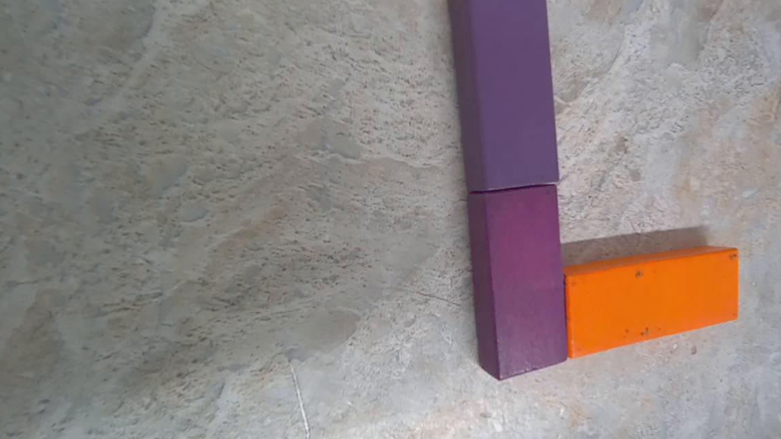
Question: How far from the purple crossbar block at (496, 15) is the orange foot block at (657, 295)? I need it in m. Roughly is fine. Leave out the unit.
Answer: 0.11

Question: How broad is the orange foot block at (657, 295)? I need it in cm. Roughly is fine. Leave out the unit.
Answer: 3

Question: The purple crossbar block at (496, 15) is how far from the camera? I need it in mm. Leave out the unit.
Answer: 141

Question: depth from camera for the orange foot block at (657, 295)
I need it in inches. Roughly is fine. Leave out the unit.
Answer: 7

